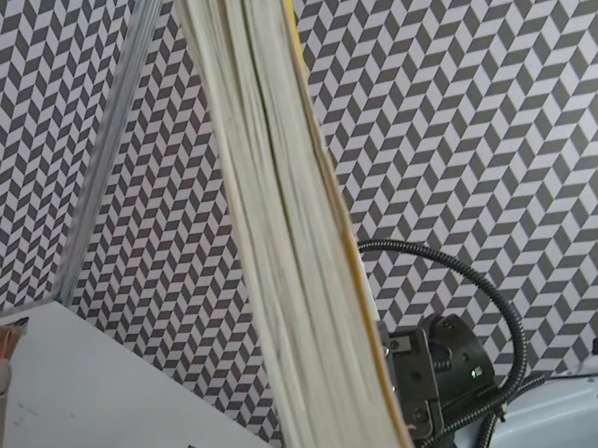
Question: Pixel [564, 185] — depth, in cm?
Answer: about 74.3 centimeters

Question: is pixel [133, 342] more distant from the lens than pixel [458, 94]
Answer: yes

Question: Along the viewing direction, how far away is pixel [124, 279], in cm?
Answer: about 86.1 centimeters

